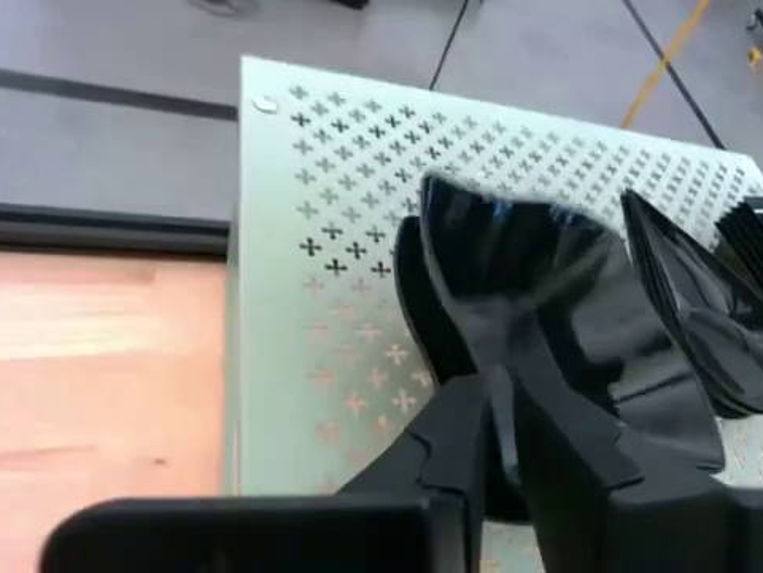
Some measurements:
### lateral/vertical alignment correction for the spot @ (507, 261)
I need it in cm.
0.8 right, 1.1 up

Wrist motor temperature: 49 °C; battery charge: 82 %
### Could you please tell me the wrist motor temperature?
It is 49 °C.

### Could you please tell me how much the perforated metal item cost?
Sorry, the photo can't show its price.

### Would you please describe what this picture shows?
A dark gripper reaches over glossy black, flexible-looking items on a pale perforated surface, with a light wooden surface to the left and a grey floor beyond.

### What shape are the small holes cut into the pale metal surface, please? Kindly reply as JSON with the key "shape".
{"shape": "cross"}

